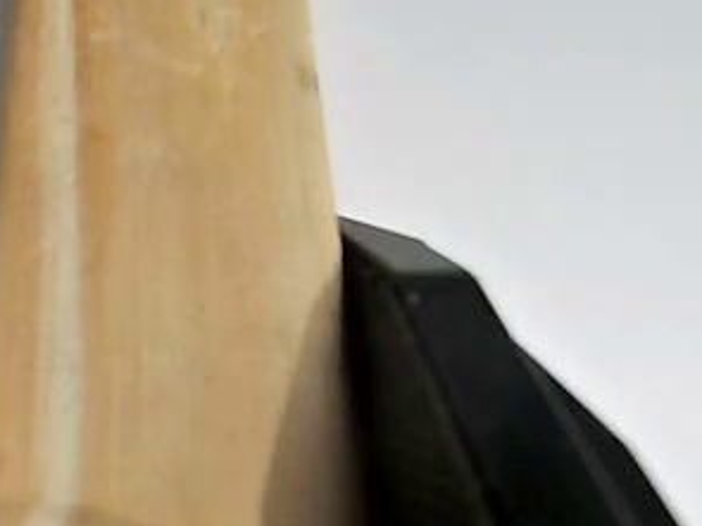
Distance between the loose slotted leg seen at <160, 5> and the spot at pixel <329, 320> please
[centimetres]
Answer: 4.7 cm
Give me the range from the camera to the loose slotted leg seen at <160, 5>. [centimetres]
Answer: 9.1 cm
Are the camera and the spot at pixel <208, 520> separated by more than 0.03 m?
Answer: yep
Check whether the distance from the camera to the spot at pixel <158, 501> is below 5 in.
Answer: yep
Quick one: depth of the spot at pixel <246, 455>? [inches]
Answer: 3.0 in
